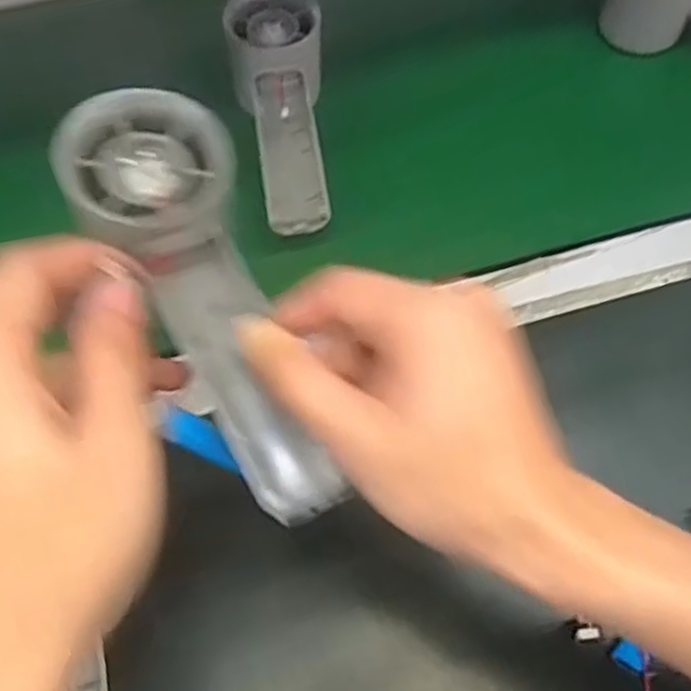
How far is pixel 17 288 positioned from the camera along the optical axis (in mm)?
223

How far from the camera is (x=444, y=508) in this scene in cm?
22.8

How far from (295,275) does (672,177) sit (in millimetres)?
335

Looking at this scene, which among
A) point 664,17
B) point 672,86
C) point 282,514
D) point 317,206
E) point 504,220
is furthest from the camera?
point 504,220

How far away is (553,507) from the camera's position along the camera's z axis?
0.231 metres

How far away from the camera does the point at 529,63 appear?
0.621 meters

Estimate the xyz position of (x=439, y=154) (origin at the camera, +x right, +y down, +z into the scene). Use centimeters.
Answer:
(8.3, -16.6, 67.9)

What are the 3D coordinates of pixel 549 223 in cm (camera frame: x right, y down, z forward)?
(17.4, -10.1, 65.1)

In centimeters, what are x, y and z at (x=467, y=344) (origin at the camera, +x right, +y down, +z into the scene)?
(3.7, 0.0, 22.9)

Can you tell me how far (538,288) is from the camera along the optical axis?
1.382 feet

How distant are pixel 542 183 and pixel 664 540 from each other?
0.448 metres

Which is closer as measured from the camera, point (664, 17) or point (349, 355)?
point (349, 355)

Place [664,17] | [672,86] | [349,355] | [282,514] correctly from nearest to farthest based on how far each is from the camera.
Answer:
1. [282,514]
2. [349,355]
3. [664,17]
4. [672,86]

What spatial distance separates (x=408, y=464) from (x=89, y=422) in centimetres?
9.6

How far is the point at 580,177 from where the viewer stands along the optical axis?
624 mm

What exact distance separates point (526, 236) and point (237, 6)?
0.323 metres

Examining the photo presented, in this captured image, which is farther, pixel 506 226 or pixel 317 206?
pixel 506 226

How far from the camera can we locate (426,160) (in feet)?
2.245

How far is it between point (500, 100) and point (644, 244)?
253 millimetres

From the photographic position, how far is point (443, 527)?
0.756 feet

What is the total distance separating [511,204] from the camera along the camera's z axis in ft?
2.185
